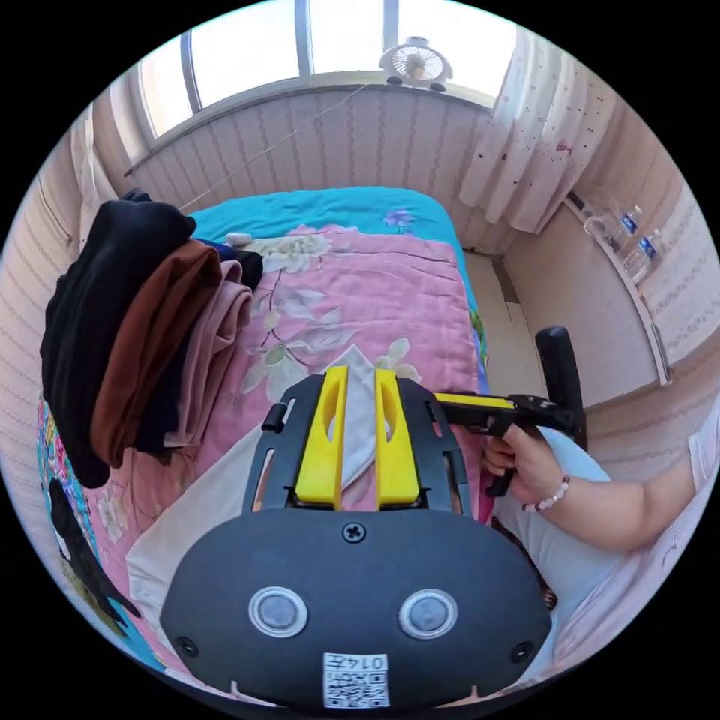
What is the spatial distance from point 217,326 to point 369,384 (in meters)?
0.222

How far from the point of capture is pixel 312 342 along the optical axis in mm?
306

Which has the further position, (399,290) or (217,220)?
(217,220)

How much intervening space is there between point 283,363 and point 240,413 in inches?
3.81

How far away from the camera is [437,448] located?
2.96 inches

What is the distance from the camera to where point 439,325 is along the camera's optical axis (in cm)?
31.2

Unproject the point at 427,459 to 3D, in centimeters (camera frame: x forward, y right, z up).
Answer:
(7.2, 2.4, -3.4)

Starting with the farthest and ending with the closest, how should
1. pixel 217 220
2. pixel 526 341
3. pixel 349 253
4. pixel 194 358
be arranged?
pixel 526 341
pixel 217 220
pixel 349 253
pixel 194 358

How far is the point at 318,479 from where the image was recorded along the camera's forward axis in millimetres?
65

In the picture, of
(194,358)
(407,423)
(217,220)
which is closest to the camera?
(407,423)

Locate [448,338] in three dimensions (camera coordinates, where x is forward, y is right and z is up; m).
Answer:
(0.306, 0.133, 0.044)

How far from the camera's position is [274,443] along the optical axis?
0.076 m

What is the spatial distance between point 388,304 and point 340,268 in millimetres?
120

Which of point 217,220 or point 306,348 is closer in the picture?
point 306,348

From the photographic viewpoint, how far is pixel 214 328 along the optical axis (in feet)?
0.790

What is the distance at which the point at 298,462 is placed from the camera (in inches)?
2.75

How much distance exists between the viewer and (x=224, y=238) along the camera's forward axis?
1.365ft

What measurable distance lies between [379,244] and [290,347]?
0.269 m

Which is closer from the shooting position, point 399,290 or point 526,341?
point 399,290

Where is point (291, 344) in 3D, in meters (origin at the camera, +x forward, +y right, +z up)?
(0.305, -0.105, 0.035)

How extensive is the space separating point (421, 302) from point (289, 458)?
12.52 inches

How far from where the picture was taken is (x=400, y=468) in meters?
0.069

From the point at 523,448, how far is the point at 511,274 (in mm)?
1526
